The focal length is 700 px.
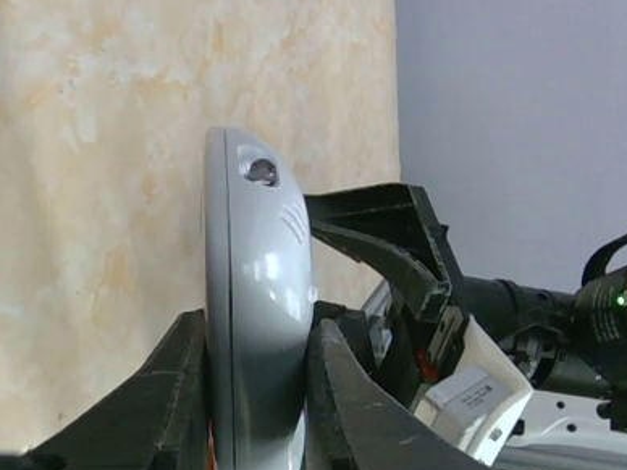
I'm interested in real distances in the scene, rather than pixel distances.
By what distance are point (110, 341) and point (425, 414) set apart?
0.486 feet

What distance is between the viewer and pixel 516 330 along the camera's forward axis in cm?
36.4

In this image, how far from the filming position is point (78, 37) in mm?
292

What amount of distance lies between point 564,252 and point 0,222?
0.74 m

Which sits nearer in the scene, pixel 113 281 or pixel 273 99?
pixel 113 281

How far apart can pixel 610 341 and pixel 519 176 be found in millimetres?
526

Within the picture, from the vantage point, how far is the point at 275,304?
0.12 m

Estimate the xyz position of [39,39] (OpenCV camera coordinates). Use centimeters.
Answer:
(-10.9, -7.8, 26.9)

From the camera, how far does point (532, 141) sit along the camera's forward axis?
2.761ft

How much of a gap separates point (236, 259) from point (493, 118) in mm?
783

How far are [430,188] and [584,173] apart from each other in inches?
7.00

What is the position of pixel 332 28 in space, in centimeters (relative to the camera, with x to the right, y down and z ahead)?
(1.4, -17.4, 59.3)

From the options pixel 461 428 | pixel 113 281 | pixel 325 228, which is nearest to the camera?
pixel 461 428

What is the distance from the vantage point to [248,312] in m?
0.11

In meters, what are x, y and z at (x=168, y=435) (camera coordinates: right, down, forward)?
(-0.018, 0.025, 0.085)

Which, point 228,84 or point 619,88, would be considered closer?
point 228,84

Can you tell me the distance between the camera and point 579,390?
392 millimetres

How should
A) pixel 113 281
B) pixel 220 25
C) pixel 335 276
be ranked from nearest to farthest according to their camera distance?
pixel 113 281 < pixel 220 25 < pixel 335 276

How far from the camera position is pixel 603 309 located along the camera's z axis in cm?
35.3

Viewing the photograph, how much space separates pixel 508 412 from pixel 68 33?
24.6 cm

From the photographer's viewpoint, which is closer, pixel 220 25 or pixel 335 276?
pixel 220 25

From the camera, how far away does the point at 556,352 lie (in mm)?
378

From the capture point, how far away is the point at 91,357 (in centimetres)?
30.9
